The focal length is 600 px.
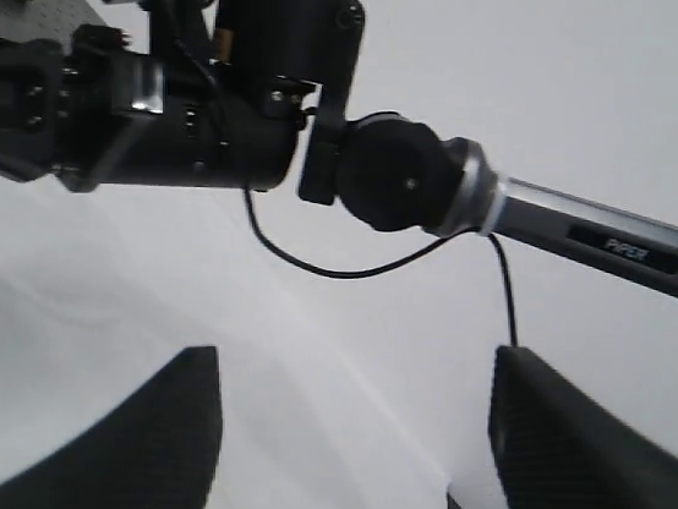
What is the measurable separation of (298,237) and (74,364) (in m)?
0.39

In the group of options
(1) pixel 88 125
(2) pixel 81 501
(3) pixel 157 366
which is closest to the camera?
(2) pixel 81 501

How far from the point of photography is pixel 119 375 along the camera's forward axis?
1.428 ft

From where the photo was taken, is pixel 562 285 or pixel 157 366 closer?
pixel 157 366

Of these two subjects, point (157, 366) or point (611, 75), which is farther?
point (611, 75)

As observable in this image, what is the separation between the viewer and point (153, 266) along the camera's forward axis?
568mm

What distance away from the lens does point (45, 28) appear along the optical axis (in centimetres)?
61.9

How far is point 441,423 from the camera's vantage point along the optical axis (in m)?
0.74

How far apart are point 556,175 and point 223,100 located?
497 mm

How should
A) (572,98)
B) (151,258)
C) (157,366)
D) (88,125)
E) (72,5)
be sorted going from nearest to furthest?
(88,125) < (157,366) < (151,258) < (572,98) < (72,5)

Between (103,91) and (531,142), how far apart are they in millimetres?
545

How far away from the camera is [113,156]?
239 mm

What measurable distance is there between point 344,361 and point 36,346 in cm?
42.7

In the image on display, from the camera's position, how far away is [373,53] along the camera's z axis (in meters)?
0.71

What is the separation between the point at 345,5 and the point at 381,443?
522 mm

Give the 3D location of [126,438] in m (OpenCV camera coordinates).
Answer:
(-0.028, 0.025, 0.084)

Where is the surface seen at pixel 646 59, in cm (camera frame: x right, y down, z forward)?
(32.4, -20.6, 62.8)

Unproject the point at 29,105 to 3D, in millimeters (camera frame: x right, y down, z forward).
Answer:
(-107, -52, 212)

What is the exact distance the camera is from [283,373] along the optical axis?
0.62 m

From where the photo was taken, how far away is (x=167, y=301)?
545 millimetres

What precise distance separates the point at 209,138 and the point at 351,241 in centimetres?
48.7

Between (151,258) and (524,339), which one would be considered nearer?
(151,258)

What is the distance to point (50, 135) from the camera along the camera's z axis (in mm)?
220
